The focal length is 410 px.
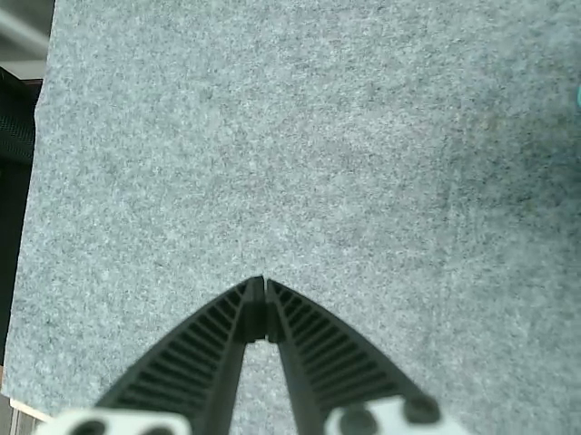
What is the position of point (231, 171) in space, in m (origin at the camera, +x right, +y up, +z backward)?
(-0.036, 0.030, -0.293)

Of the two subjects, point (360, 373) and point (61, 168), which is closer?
point (360, 373)

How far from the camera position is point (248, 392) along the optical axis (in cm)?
30.2

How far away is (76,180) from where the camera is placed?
1.085 feet

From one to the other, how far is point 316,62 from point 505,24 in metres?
0.111

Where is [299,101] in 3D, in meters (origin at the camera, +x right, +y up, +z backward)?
(0.011, 0.075, -0.277)

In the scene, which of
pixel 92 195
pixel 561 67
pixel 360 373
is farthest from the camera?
pixel 92 195

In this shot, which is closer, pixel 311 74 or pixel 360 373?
pixel 360 373

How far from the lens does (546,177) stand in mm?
242

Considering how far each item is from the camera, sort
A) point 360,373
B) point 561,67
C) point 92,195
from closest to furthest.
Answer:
point 360,373 → point 561,67 → point 92,195

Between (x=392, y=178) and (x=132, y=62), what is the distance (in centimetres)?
20.9

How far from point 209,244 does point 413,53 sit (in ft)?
0.612

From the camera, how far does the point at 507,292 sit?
247mm

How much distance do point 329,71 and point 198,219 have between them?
13.8cm

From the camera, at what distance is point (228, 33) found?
0.285m

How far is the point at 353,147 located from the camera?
0.273 m

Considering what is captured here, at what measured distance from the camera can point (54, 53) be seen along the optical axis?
334 millimetres

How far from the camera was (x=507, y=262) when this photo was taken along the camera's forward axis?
0.247 m

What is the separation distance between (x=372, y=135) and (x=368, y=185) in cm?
3.2

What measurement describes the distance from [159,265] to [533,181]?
257 mm

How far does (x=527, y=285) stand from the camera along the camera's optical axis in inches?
9.56

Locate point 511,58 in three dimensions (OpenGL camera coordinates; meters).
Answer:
(0.132, 0.089, -0.239)
